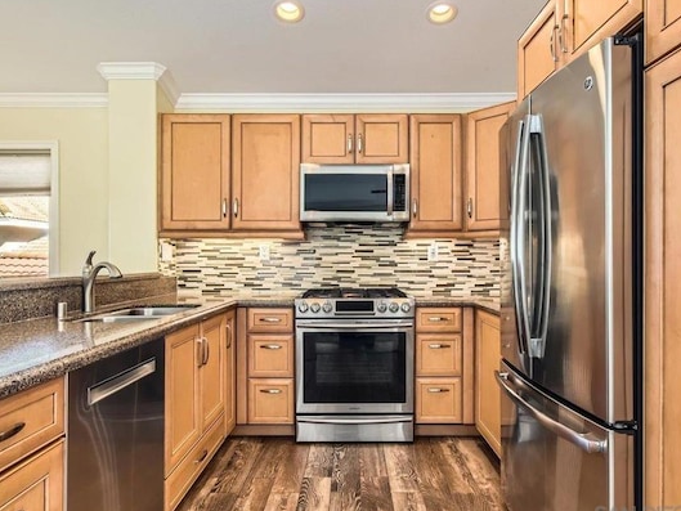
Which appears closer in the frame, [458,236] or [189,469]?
[189,469]

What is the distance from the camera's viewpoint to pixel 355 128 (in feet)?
9.39

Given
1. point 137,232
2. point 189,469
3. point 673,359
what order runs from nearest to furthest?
point 673,359, point 189,469, point 137,232

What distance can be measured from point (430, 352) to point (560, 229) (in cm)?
151

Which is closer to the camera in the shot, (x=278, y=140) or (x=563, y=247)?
(x=563, y=247)

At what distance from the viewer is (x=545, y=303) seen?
1.30m

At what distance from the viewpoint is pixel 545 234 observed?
50.9 inches

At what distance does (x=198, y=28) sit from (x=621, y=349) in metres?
2.54

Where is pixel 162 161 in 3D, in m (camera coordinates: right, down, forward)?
(-1.25, -0.66, 2.88)

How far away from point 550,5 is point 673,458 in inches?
59.2

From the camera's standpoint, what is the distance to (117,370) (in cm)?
127

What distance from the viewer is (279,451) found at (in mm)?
2405

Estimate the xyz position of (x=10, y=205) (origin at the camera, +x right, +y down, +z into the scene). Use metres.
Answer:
(-2.68, -0.41, 3.34)

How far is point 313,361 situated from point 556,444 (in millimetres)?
1522

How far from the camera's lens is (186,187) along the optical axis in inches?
114

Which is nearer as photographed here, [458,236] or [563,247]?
[563,247]

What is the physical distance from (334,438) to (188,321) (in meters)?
1.26

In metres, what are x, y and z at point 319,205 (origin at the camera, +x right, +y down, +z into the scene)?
(-0.14, -0.34, 2.78)

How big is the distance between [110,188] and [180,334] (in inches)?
62.9

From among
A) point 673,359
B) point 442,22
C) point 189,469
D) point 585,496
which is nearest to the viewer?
point 673,359

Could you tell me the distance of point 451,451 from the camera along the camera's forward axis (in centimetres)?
238

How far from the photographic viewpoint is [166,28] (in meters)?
2.34

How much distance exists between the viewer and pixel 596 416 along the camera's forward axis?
1102mm
